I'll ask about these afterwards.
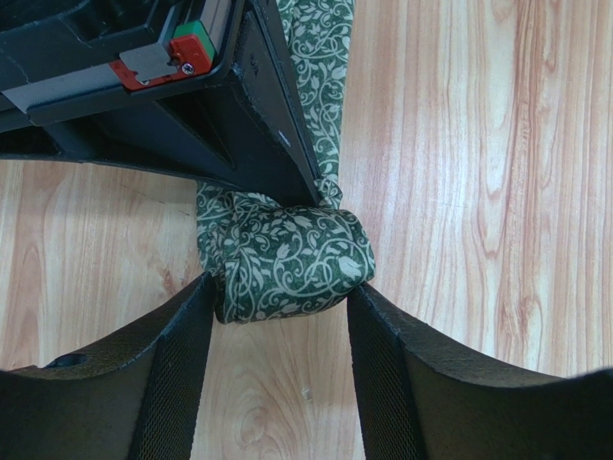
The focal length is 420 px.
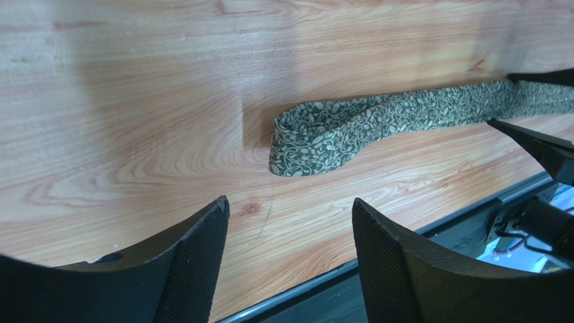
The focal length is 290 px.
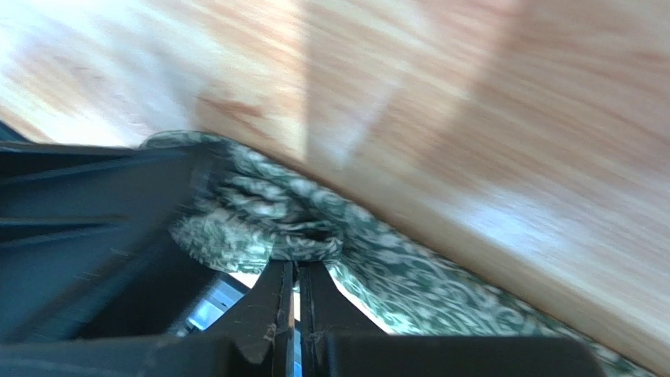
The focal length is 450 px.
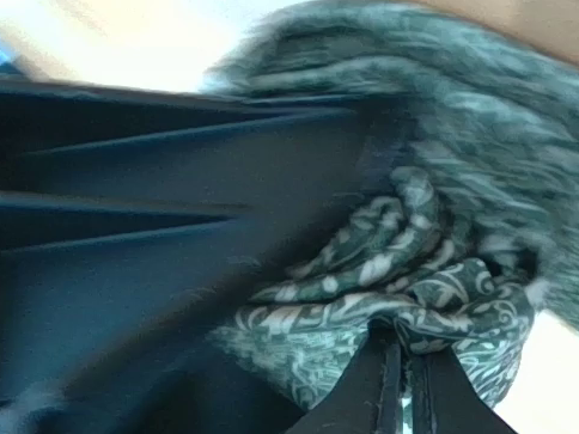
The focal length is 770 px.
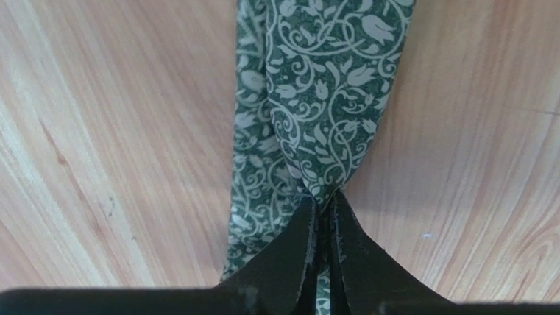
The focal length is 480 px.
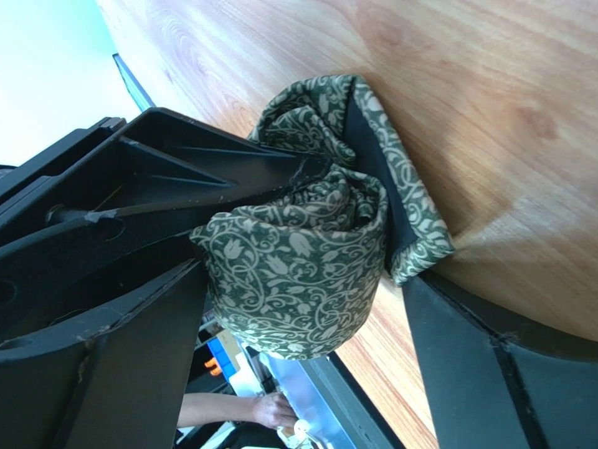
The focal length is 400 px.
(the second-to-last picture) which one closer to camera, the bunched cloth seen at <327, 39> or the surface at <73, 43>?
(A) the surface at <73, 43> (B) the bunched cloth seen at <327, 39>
B
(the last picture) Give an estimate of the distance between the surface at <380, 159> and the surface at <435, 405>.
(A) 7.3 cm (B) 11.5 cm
A
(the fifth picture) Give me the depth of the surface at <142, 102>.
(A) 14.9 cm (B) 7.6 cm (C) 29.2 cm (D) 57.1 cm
A
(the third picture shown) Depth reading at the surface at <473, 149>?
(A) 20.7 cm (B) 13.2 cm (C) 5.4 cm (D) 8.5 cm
D
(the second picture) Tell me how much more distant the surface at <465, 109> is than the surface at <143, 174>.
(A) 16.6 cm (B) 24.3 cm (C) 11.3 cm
C
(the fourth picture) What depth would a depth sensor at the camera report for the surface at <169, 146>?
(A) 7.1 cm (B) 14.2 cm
B
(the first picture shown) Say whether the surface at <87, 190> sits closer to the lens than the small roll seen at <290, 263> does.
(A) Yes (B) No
B
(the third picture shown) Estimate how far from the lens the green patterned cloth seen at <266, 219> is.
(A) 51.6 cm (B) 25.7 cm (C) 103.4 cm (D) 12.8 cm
D
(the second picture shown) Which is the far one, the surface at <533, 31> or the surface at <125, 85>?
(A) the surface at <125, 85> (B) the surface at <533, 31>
B
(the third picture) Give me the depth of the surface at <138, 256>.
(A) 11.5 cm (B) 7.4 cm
A
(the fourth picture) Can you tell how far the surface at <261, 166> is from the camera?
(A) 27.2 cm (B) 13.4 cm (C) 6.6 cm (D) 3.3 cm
B
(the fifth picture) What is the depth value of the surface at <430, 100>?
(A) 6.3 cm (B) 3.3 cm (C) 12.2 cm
C
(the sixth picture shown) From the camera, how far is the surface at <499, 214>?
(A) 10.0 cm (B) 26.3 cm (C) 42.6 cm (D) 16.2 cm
A
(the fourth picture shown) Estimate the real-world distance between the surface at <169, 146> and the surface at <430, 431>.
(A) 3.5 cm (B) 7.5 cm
B
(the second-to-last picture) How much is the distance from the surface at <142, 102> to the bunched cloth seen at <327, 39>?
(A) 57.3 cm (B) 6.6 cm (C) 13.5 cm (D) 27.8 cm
B
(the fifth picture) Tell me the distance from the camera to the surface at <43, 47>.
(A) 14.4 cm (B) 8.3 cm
A
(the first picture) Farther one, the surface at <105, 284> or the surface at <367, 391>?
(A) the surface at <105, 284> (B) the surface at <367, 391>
A
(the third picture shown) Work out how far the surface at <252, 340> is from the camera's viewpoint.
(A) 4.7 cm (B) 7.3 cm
B
